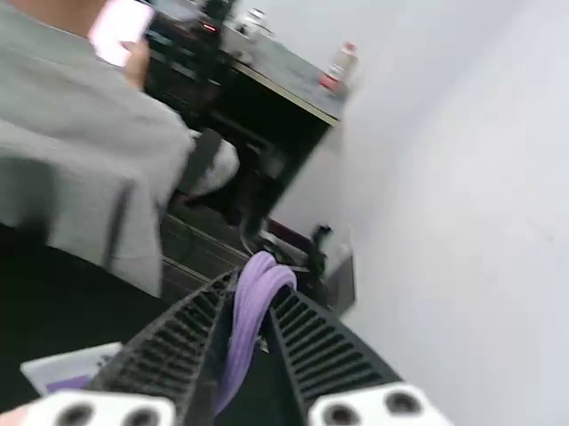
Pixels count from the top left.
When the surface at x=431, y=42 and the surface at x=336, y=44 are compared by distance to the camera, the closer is the surface at x=431, y=42.
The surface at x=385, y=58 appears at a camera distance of 1.84 metres.
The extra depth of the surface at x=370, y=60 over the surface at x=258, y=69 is 0.36 metres.
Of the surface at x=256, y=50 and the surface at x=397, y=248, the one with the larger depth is the surface at x=256, y=50.
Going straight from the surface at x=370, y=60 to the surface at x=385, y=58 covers 0.09 metres.
